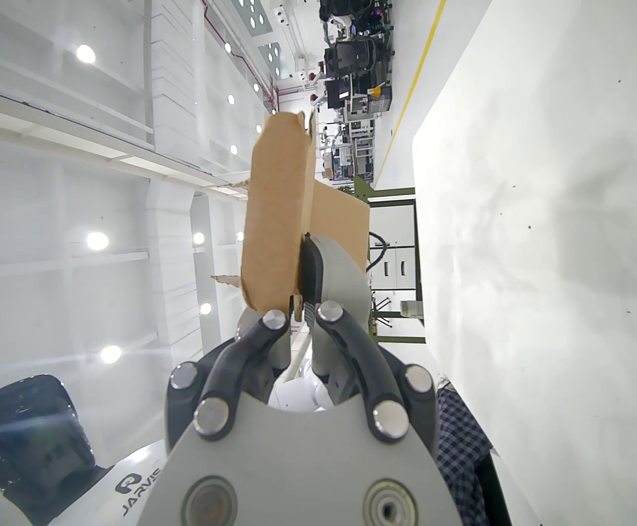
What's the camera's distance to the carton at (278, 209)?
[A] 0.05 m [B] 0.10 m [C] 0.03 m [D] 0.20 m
B
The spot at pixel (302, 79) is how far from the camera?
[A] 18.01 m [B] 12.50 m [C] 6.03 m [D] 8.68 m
C
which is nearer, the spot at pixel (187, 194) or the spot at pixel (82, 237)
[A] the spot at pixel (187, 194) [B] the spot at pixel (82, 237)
B
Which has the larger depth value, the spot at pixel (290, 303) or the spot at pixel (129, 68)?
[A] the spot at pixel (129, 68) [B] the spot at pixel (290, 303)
A
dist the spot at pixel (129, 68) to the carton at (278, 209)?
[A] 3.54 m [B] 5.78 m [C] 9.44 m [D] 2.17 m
B
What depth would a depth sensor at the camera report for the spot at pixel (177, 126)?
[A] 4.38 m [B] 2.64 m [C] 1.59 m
A
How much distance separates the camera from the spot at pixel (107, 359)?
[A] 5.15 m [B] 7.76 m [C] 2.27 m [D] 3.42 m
D
